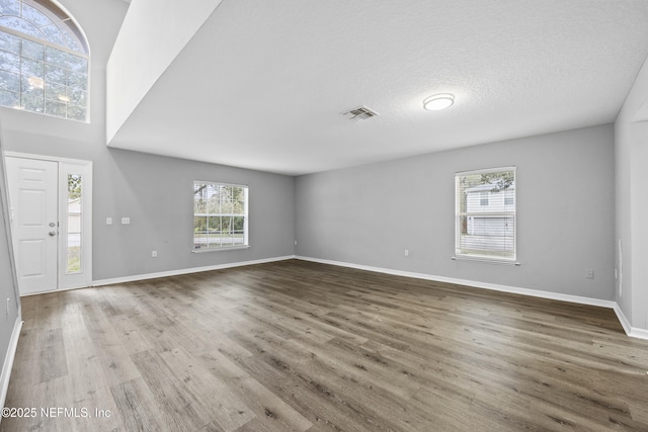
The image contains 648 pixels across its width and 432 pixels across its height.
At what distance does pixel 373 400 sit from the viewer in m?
1.66

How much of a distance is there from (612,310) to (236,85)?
201 inches

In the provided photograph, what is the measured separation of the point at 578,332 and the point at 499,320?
2.17 ft

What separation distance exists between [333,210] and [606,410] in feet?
17.8

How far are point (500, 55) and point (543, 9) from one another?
0.44 metres

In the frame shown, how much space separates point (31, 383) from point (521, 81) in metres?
4.50

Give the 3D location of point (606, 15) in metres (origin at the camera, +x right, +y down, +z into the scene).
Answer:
(1.73, -1.23, 1.62)

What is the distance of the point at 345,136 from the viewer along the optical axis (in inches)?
156

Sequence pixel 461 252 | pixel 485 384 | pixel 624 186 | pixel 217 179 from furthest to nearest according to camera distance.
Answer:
1. pixel 217 179
2. pixel 461 252
3. pixel 624 186
4. pixel 485 384

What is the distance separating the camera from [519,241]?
404 cm

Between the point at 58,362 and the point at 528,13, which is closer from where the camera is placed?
the point at 528,13

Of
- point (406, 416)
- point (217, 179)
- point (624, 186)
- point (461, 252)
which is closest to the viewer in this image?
point (406, 416)

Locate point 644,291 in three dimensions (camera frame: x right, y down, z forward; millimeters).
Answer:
(3069, 727, 2527)

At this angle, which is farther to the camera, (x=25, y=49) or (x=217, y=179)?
(x=217, y=179)

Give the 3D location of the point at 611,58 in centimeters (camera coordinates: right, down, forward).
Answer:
(222, -122, 204)

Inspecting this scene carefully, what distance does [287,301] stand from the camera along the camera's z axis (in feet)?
11.9

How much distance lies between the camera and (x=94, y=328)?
2.73 m

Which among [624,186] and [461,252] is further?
[461,252]

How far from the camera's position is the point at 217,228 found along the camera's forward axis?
602 centimetres

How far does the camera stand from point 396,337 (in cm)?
255

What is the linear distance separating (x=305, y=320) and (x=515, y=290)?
335 cm

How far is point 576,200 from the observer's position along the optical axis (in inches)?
143

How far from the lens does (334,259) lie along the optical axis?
6.61 meters
